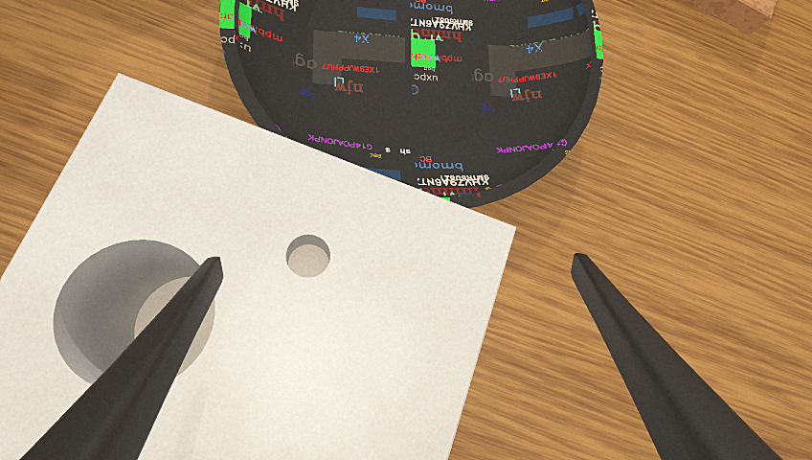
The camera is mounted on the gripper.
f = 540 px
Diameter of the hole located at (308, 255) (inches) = 0.4
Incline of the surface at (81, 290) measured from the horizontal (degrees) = 90
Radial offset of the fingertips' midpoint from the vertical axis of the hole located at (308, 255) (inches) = 0.8
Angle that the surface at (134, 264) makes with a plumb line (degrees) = 0
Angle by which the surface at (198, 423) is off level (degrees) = 0
